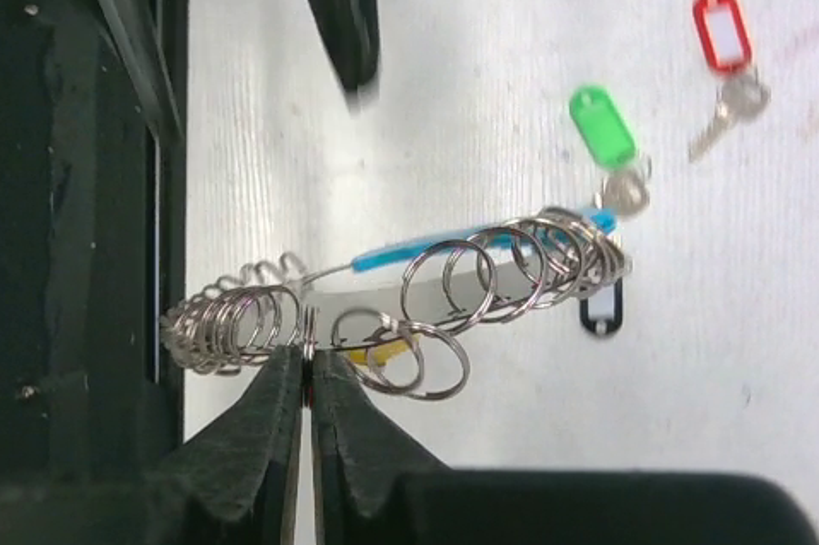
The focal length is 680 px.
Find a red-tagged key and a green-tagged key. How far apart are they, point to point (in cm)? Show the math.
Red-tagged key: at (717, 11), depth ≈ 36.4 cm
Green-tagged key: at (609, 142), depth ≈ 37.0 cm
Difference in the image plane ≈ 9.2 cm
Depth difference = 37.0 - 36.4 = 0.6 cm
Distance = √(difference in the image plane² + depth difference²) = √(9.2² + 0.6²) = 9.2 cm
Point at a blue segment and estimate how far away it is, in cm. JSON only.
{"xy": [382, 257], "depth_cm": 38.1}
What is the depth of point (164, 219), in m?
0.416
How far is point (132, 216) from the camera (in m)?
0.417
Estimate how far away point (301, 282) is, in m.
0.383
